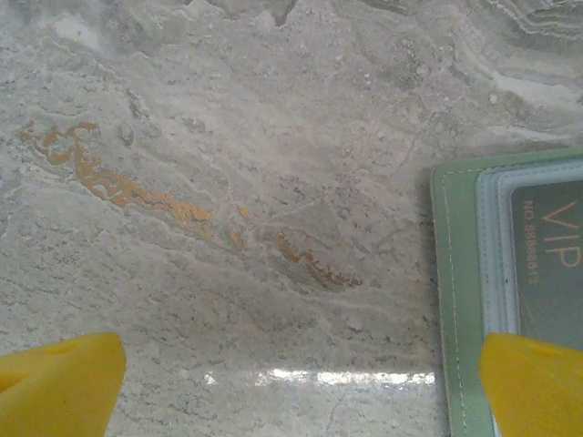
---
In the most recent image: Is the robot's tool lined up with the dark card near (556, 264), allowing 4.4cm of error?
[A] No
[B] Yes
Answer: A
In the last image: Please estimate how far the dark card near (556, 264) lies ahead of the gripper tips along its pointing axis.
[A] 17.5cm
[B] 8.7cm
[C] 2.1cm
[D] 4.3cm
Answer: C
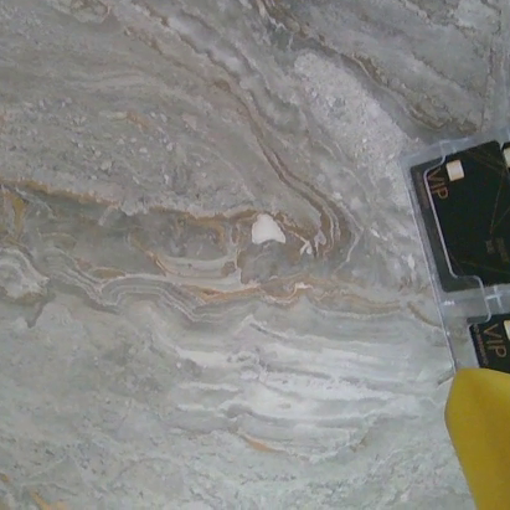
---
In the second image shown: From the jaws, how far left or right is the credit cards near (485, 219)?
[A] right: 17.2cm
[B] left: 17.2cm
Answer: A
